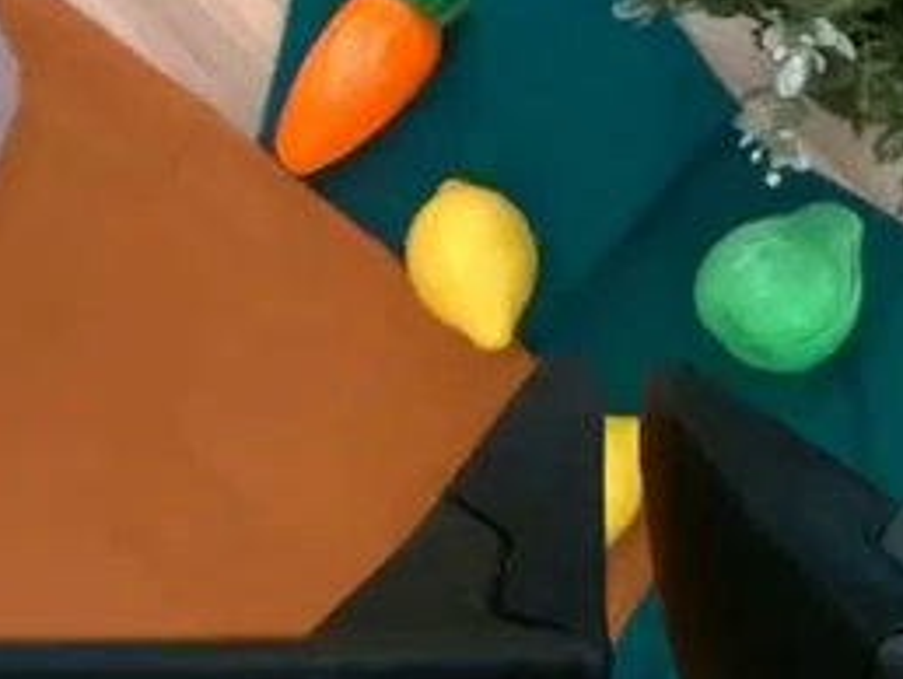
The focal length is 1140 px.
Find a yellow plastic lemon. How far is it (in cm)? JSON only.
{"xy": [470, 243], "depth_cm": 37.1}
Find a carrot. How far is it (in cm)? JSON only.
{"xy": [376, 50], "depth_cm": 39.5}
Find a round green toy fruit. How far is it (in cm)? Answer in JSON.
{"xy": [782, 271], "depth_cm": 35.0}
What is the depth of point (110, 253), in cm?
42.1
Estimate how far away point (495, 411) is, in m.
0.382
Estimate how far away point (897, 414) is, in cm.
37.0
